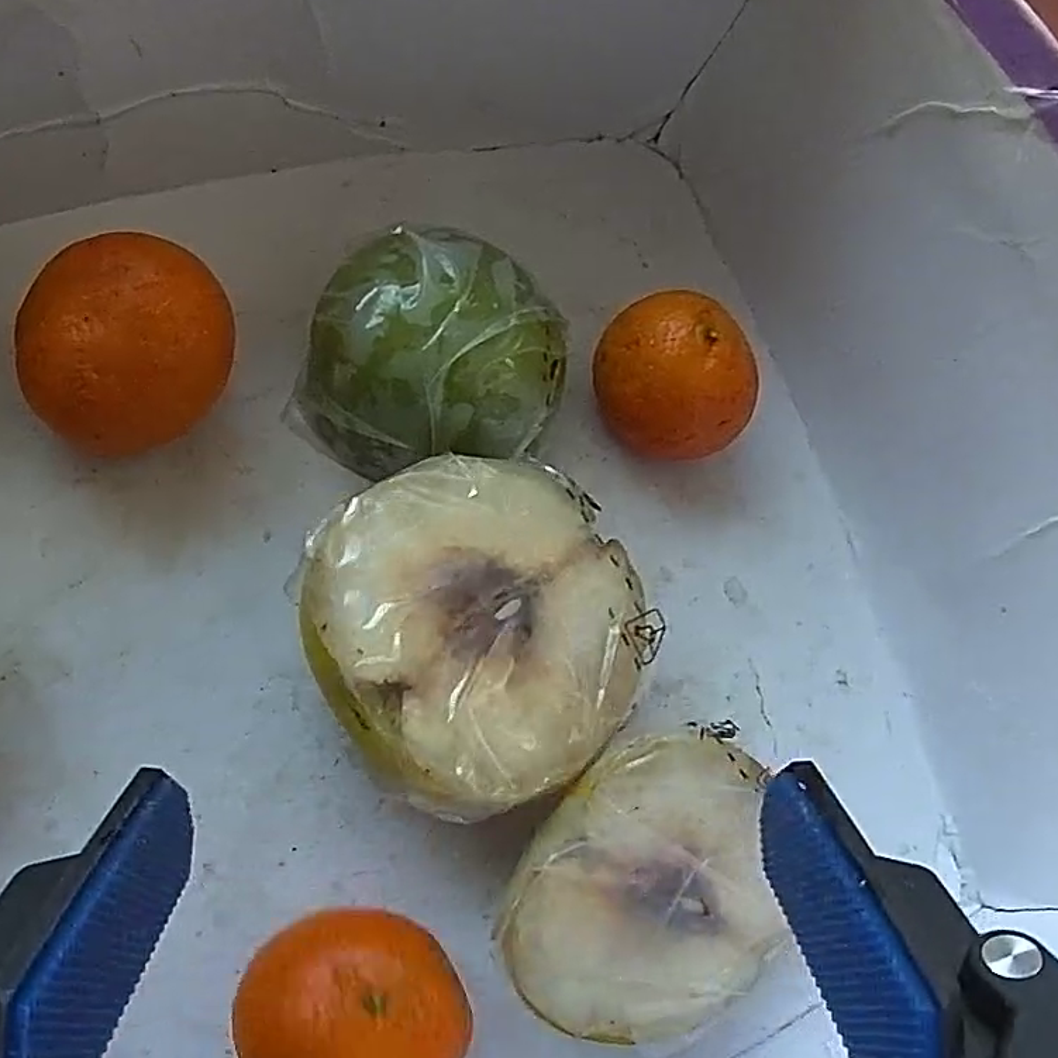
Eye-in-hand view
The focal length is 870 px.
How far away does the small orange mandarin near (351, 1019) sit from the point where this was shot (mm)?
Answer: 122
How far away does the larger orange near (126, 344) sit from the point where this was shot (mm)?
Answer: 145
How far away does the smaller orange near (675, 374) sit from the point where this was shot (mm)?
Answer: 180
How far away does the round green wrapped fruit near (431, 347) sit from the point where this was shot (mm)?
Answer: 164
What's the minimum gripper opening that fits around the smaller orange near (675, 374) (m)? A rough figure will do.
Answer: 0.04
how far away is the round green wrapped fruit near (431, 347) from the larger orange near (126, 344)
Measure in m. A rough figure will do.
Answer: 0.06
